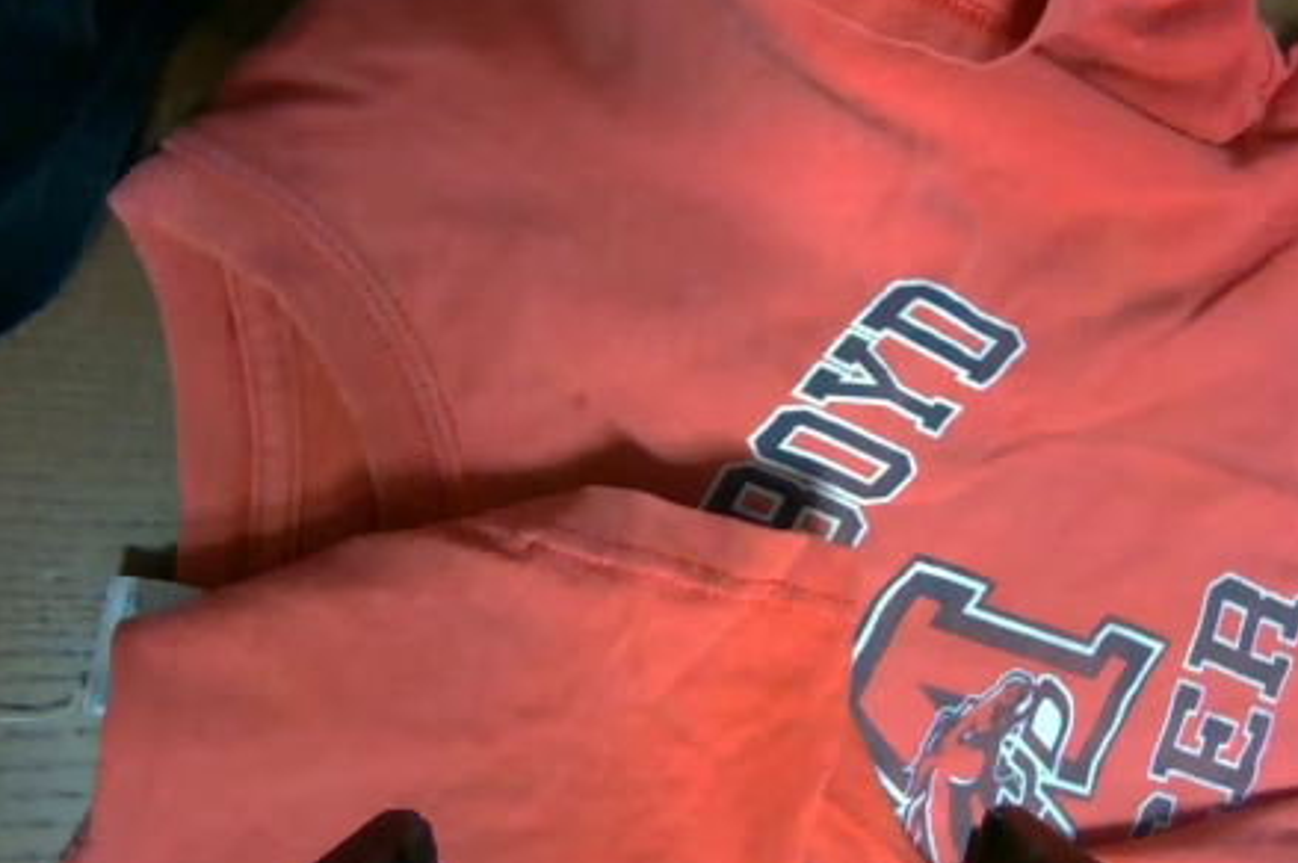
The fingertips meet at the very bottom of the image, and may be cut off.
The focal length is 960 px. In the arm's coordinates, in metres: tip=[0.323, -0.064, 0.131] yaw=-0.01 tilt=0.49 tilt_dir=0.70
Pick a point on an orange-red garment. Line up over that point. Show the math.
Orange-red garment: pixel (1003, 282)
Spot straight below the gripper: (489, 600)
Offset right in the image ≈ 0.142 m
Offset up in the image ≈ 0.073 m
Image right, in the arm's axes = (cos(yaw), sin(yaw)) = (cos(-0.01), sin(-0.01)) = (1.000, -0.010)
Image up, in the arm's axes = (-sin(yaw), cos(yaw)) = (0.010, 1.000)
Move = offset right × image right + offset up × image up = 0.142 × (1.000, -0.010) + 0.073 × (0.010, 1.000) = (0.143, 0.072) m
New position = tip + move = (0.323, -0.064) + (0.143, 0.072) = (0.466, 0.008) m
Distance to move = √(0.143² + 0.072²) = 0.160 m
Already lined up (within 0.02 m)? 0.160 ≥ 0.02, so no
